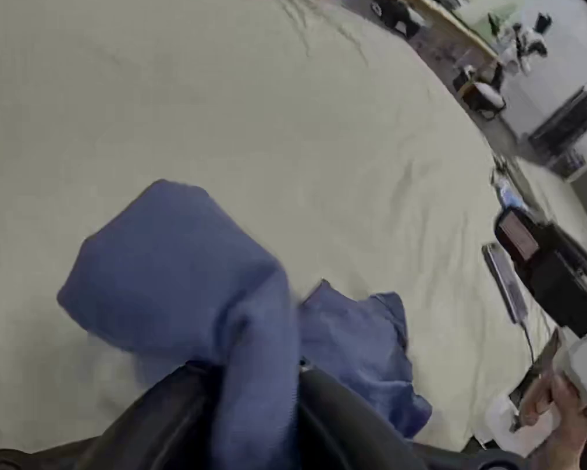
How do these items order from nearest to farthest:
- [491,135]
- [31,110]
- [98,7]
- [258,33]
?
[31,110] < [98,7] < [258,33] < [491,135]

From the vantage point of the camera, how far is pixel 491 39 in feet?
11.114

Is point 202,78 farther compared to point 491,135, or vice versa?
point 491,135

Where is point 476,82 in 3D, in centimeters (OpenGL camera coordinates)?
(221.7, 169.5, -327.6)

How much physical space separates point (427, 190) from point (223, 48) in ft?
1.384

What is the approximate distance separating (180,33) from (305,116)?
24.3 cm

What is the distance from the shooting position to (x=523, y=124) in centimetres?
392.4

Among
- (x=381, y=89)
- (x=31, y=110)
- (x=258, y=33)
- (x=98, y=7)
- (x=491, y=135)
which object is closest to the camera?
(x=31, y=110)

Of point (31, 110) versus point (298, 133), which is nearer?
point (31, 110)

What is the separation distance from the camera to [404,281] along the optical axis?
41.5 cm

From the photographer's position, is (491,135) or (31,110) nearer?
(31,110)

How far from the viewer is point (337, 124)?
1.668ft

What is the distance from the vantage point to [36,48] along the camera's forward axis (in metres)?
0.282

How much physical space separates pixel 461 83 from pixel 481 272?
13.026 feet

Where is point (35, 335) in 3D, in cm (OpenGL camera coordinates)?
(-18.0, -7.9, -18.3)

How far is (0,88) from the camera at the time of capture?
0.235m

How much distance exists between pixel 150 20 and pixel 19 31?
212 mm

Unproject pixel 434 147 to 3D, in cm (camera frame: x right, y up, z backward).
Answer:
(31.6, 18.4, -67.7)

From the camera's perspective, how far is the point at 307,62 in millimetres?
576

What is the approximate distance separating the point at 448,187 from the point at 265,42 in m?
0.448

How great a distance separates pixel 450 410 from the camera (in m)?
0.365

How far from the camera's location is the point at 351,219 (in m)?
0.416

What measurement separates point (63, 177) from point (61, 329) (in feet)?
0.449
